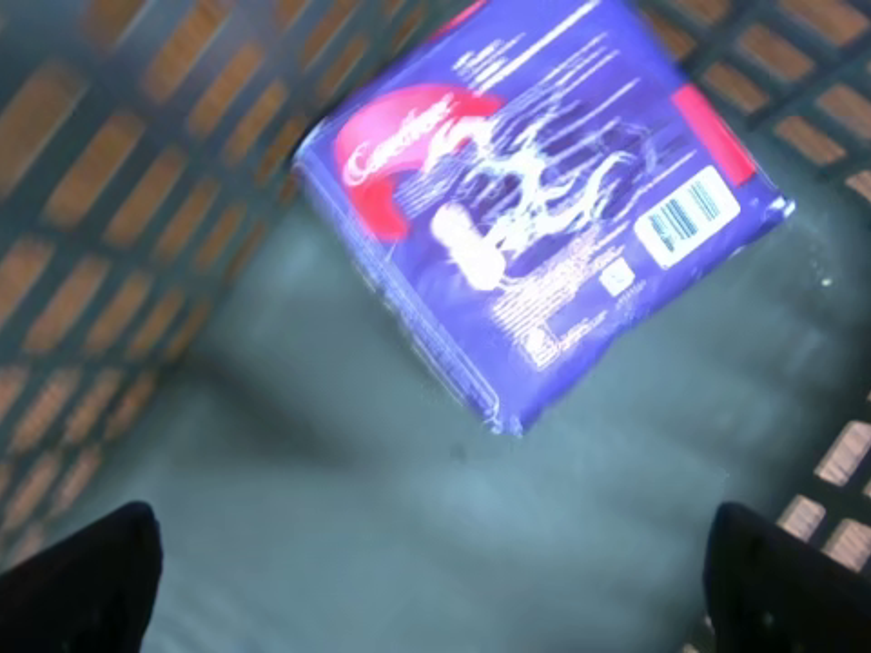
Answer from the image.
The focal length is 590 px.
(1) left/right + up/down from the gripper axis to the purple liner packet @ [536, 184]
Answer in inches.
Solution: The gripper should go 1.5 inches right and 1.2 inches up.
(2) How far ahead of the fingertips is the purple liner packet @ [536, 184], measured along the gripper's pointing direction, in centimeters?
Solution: 12.1 centimeters ahead.
